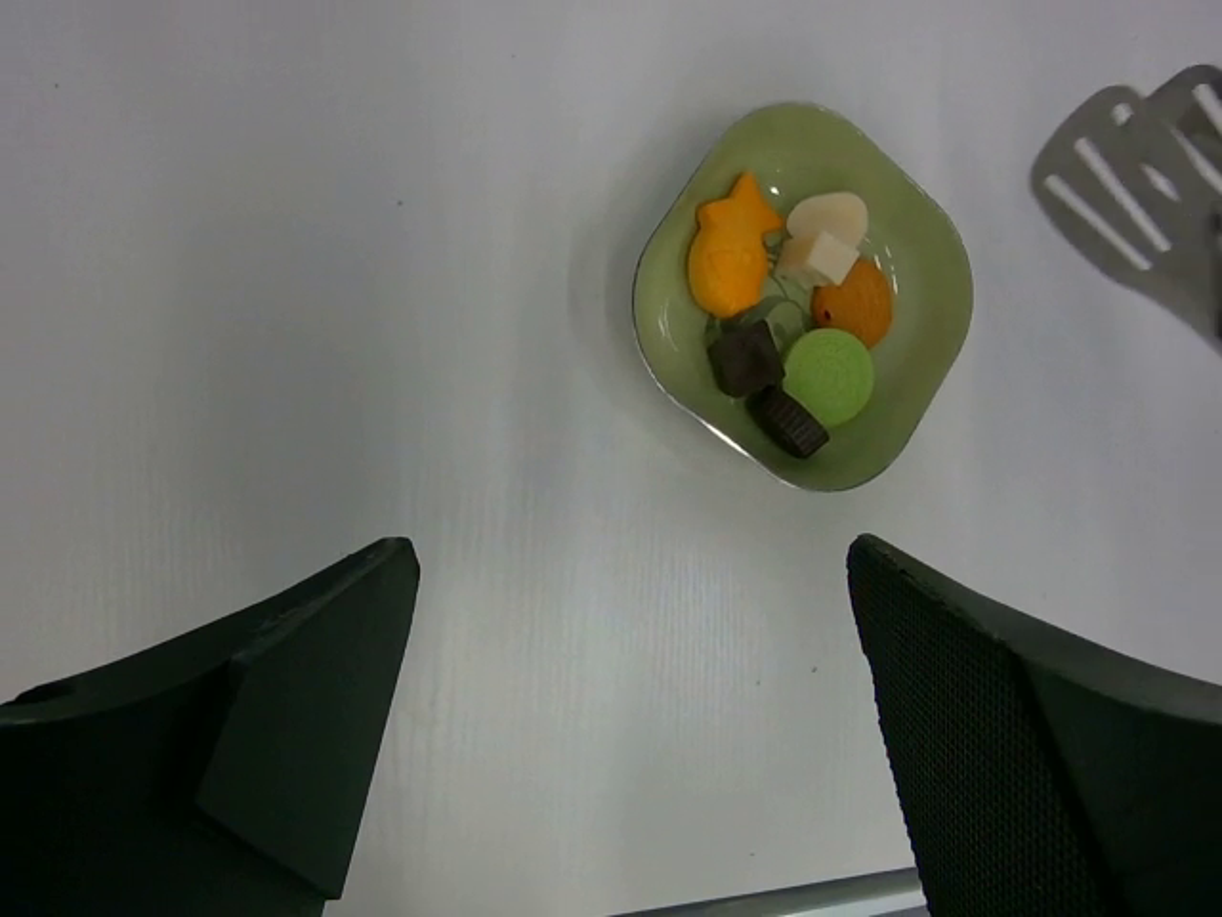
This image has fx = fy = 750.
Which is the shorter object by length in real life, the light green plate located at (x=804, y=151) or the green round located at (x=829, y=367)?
the green round
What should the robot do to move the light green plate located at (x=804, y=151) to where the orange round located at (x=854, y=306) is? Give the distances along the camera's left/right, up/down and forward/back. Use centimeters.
right: 2.7 centimeters; down: 6.3 centimeters; forward: 1.9 centimeters
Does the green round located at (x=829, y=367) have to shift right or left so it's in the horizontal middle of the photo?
left
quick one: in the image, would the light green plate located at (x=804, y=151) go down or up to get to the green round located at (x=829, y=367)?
down
